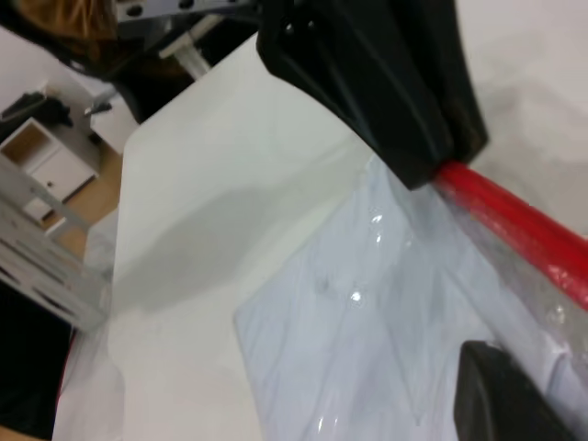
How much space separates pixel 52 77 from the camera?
2673 mm

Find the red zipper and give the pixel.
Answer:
[514,216]

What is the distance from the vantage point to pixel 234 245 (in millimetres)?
467

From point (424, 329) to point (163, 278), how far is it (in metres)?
0.277

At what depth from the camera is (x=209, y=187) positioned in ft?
1.802

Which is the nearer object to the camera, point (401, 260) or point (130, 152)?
point (401, 260)

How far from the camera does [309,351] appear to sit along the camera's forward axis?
35.0 centimetres

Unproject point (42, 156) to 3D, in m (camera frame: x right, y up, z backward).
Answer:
(-1.156, 0.323, -2.648)

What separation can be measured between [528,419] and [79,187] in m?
2.880

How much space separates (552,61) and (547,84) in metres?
0.021

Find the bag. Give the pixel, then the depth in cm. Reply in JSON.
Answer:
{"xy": [367, 322], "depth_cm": 33.2}

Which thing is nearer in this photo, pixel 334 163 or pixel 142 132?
pixel 334 163

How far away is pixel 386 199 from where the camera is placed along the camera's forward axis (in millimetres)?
380

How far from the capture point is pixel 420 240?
1.104ft

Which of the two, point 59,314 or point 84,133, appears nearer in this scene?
point 59,314

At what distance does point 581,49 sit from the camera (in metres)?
0.362

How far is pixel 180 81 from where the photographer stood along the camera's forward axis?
1.527m

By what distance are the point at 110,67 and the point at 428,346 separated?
4.393 feet

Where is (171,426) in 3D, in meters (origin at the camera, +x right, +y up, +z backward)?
(-0.081, -0.140, -0.390)
